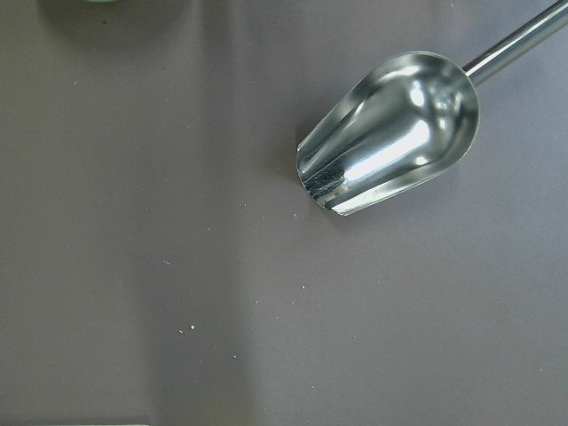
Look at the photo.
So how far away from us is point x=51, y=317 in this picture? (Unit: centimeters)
About 35.8 centimeters.
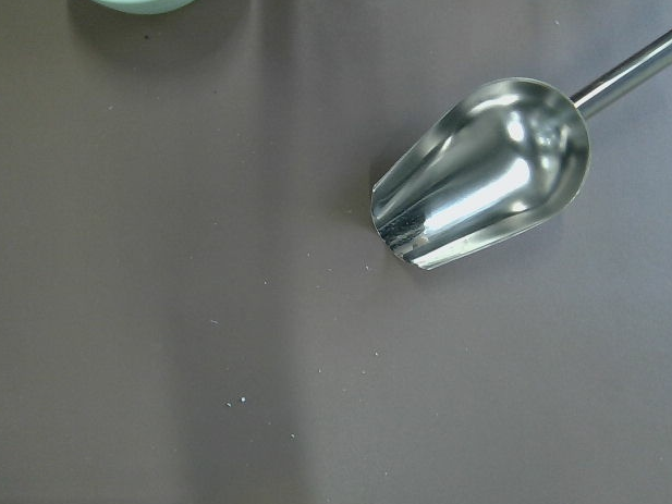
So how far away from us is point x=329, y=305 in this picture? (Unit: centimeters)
About 36.7 centimeters.
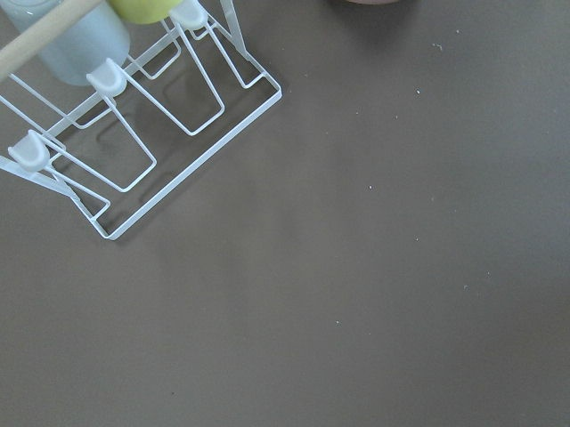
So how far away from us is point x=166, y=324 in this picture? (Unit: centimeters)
About 39.1 centimeters.
